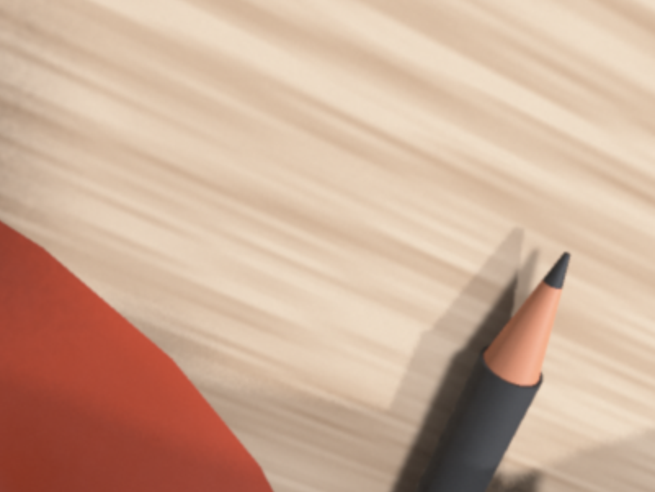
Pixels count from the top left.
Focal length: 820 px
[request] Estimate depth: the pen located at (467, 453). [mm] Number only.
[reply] 99
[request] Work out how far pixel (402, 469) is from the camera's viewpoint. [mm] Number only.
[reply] 109
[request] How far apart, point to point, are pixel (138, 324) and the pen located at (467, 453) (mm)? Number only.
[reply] 42
